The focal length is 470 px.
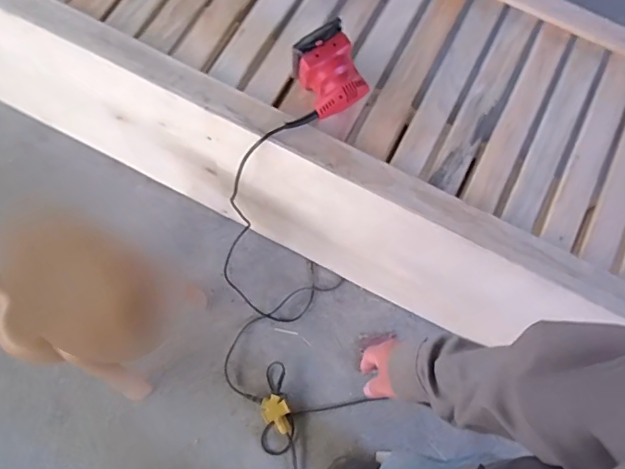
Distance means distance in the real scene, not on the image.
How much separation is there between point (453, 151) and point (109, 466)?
1.160m

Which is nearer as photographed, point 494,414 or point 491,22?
point 494,414

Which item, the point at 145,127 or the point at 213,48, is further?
the point at 145,127

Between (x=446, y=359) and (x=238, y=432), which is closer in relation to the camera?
(x=446, y=359)

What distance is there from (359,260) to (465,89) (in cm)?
46.6

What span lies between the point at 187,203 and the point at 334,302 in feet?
1.825

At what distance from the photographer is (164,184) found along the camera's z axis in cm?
144.4

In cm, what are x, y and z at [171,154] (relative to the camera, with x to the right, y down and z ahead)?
(-36.2, -19.9, 121.3)

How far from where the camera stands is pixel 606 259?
885 millimetres

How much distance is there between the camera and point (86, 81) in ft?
3.456

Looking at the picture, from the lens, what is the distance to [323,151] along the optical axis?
899 millimetres

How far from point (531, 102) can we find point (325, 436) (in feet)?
3.095

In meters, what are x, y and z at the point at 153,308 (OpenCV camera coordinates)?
(-0.448, 0.212, 1.298)

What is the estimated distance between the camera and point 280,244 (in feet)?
4.572

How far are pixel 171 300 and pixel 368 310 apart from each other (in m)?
0.570

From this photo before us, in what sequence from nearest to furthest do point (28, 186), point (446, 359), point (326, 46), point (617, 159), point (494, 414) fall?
point (494, 414) < point (446, 359) < point (326, 46) < point (617, 159) < point (28, 186)

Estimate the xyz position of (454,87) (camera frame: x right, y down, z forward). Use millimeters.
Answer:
(285, -290, 985)

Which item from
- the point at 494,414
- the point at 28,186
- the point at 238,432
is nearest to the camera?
the point at 494,414

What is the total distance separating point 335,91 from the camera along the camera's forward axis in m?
0.887

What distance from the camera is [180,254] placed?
1.348 metres

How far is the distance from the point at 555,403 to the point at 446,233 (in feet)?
1.875

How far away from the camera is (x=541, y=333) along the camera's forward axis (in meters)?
0.409

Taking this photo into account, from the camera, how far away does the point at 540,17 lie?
105.5 cm
